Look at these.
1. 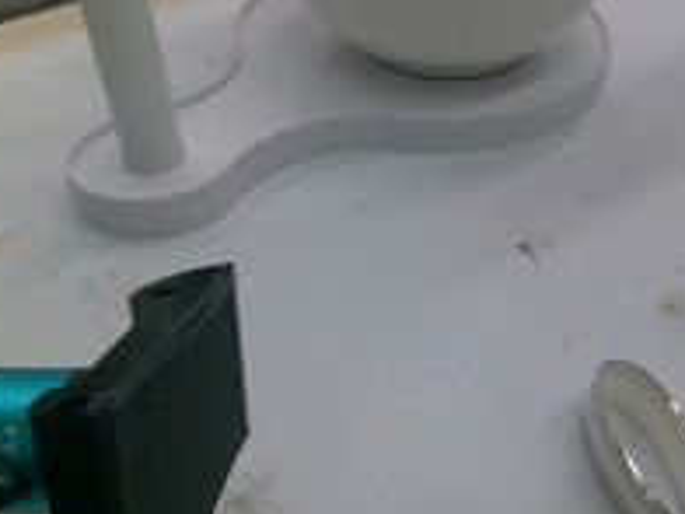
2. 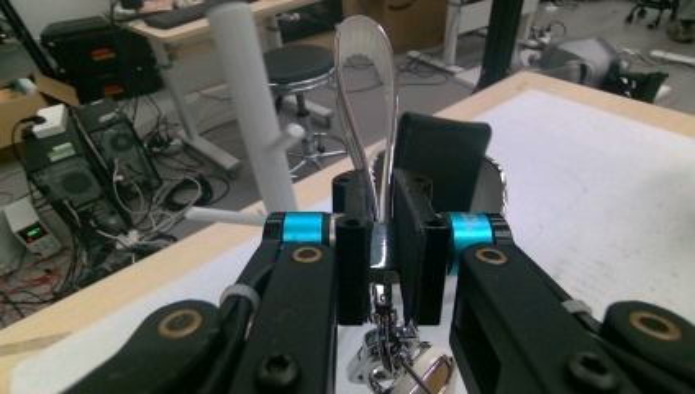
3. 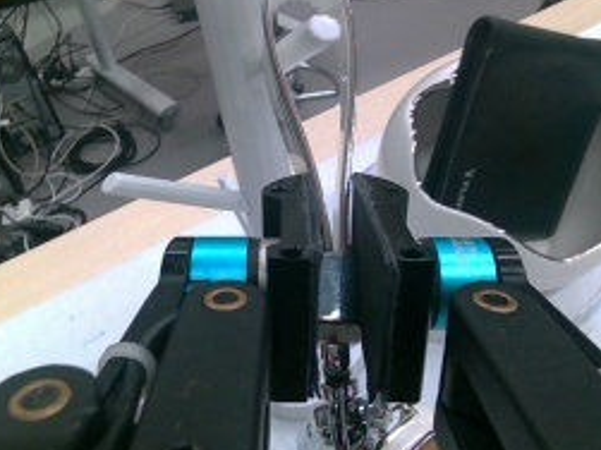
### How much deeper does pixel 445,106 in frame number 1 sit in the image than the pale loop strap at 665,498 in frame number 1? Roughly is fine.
by 12 centimeters

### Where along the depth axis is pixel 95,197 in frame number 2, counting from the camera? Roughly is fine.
Depth: 126 centimeters.

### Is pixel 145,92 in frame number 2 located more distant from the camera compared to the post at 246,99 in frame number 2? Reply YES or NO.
YES

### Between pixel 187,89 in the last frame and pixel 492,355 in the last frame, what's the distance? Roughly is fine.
approx 175 centimeters

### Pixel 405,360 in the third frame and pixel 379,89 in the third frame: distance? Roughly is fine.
About 44 centimeters.

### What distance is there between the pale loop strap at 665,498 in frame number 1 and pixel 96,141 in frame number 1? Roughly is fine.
Straight line: 22 centimeters.

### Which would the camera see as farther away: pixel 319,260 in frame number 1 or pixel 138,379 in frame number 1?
The more distant is pixel 319,260 in frame number 1.

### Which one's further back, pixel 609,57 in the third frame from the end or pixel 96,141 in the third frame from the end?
I think pixel 609,57 in the third frame from the end.

